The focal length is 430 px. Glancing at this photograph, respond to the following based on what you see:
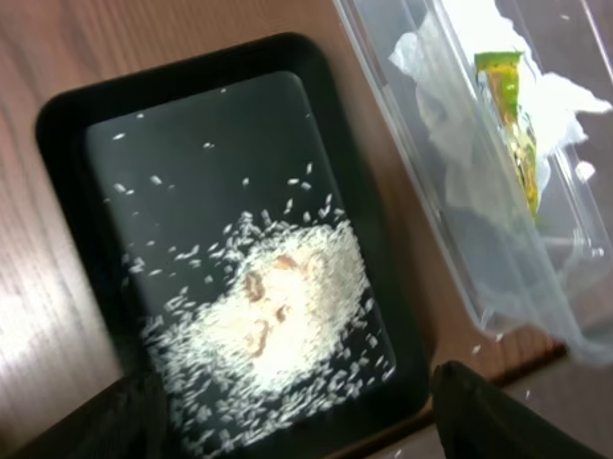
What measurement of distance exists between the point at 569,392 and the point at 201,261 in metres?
0.325

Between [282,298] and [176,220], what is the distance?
9.2cm

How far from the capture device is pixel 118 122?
289 millimetres

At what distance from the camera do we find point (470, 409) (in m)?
0.075

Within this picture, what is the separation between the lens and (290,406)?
0.312 meters

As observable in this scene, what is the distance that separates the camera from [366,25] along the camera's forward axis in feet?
1.076

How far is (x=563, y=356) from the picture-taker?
14.39 inches

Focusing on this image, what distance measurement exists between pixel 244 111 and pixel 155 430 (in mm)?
251

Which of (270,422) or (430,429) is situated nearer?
(270,422)

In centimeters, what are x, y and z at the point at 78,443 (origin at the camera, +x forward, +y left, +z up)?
(6.2, 3.4, -3.2)

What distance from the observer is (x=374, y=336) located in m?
0.328

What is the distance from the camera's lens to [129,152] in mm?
291

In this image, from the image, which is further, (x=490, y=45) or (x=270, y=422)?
(x=490, y=45)

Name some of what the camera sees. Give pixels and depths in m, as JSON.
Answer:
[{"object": "green-and-yellow wrapper", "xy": [509, 114], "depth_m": 0.329}, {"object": "crumpled tissue", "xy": [450, 140], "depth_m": 0.286}, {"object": "rice", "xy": [281, 306], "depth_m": 0.303}, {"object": "black tray", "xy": [68, 140], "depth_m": 0.278}]

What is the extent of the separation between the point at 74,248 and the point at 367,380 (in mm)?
224

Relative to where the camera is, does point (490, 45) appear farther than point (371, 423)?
Yes

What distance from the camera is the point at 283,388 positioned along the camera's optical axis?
0.311 meters

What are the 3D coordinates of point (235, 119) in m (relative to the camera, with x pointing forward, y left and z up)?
(0.306, 0.051, 0.078)
